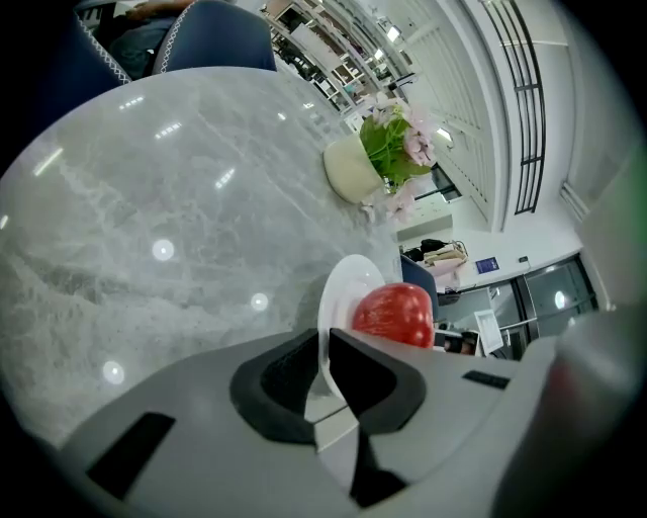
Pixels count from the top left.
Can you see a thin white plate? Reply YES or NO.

YES

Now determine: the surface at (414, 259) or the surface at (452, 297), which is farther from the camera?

the surface at (414, 259)

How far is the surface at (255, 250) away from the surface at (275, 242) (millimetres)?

24mm

